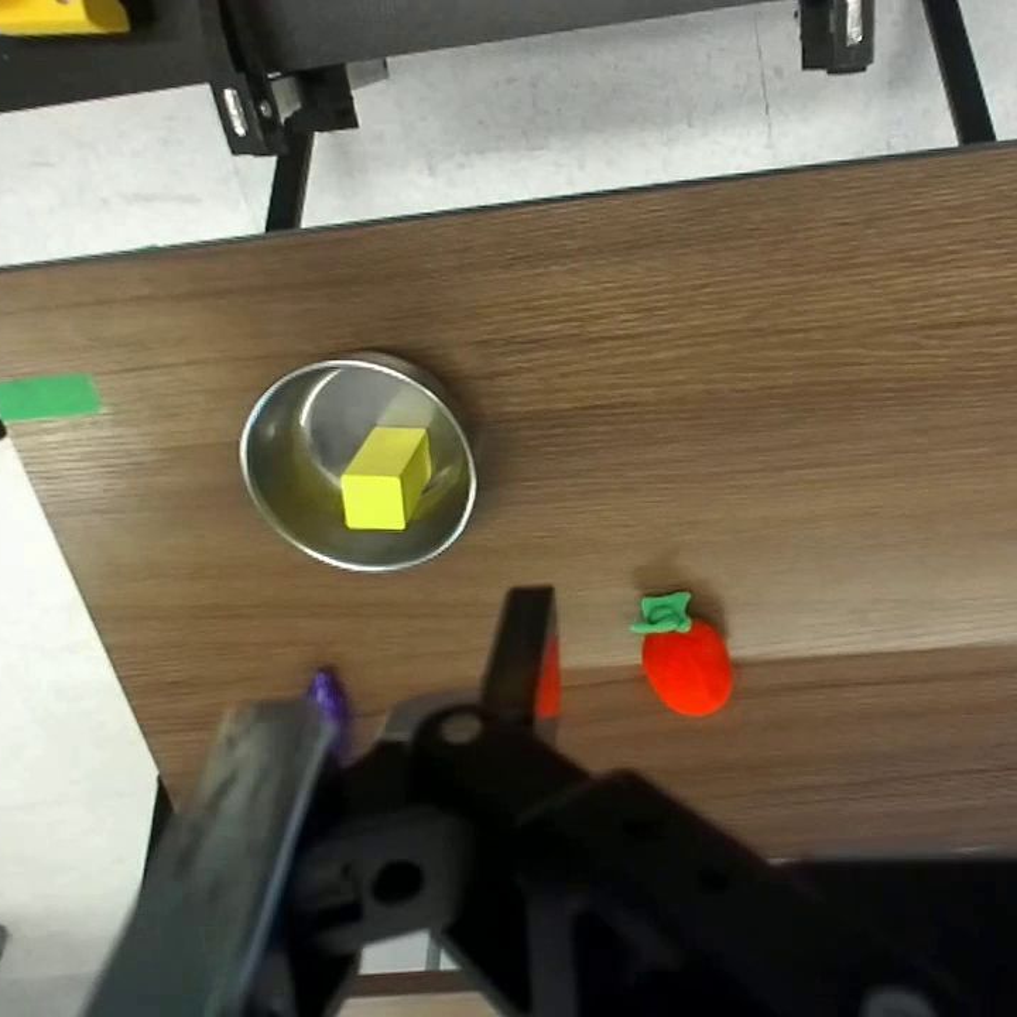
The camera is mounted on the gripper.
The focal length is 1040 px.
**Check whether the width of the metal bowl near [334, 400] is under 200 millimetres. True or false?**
true

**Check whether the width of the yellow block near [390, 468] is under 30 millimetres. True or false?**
false

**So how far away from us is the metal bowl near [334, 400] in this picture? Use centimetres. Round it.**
approximately 56 centimetres

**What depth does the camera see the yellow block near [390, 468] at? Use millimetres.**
approximately 527 millimetres

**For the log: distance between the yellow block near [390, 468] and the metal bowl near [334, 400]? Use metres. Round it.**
approximately 0.06 metres

